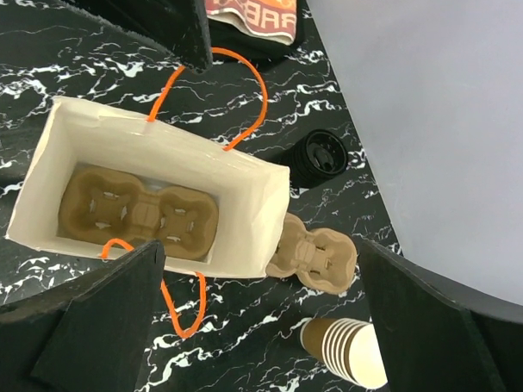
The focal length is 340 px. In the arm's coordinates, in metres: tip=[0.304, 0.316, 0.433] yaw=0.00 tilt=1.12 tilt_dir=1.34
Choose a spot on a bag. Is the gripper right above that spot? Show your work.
Bag: pixel (87, 133)
Going straight down, the gripper lands at: (148, 263)
Gap right in the picture: about -0.087 m
Gap up in the picture: about 0.115 m
Picture right, in the arm's axes = (cos(yaw), sin(yaw)) = (cos(0.00), sin(0.00)) = (1.000, 0.000)
Picture up, in the arm's axes = (-sin(yaw), cos(yaw)) = (0.000, 1.000)
Move = gap right * picture right + gap up * picture up = -0.087 * (1.000, 0.000) + 0.115 * (0.000, 1.000) = (-0.087, 0.115) m
Target = tip + move = (0.304, 0.316) + (-0.087, 0.115) = (0.217, 0.431) m
Distance to move = sqrt((-0.087)^2 + 0.115^2) = 0.144 m
Lined up (within 0.02 m)? 0.144 >= 0.02, so no
